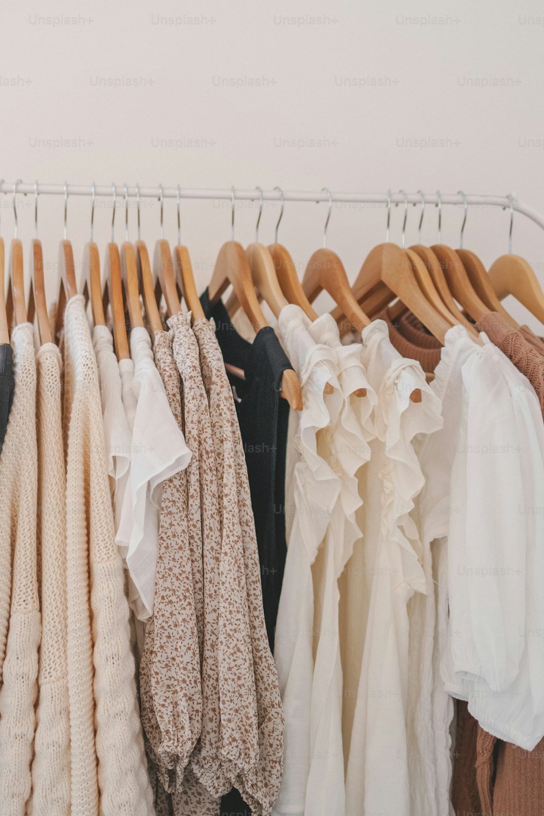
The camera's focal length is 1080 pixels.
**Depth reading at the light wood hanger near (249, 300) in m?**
1.33

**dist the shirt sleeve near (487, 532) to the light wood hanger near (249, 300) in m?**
0.41

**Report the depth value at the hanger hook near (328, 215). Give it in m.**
1.45

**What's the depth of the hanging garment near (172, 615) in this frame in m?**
1.17

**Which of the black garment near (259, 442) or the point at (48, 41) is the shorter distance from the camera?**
black garment near (259, 442)

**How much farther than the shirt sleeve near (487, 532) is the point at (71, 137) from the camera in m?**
0.45

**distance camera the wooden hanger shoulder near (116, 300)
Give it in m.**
1.32

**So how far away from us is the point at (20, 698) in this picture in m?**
1.12

